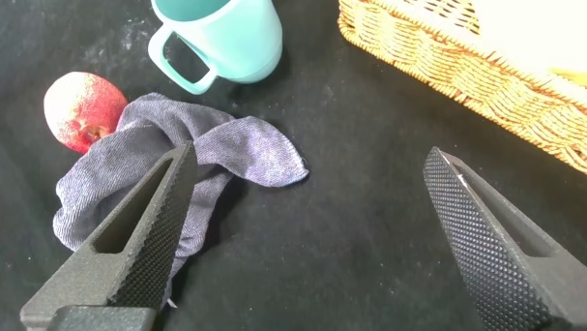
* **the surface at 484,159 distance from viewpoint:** 9.0 in
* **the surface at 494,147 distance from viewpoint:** 9.0 in
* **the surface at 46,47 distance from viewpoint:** 14.8 in
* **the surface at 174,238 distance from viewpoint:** 4.0 in
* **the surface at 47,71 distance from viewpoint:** 14.4 in
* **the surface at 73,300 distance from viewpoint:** 2.6 in
